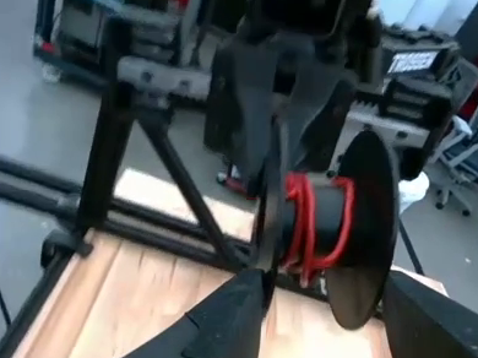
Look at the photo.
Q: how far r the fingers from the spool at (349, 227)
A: roughly 19 mm
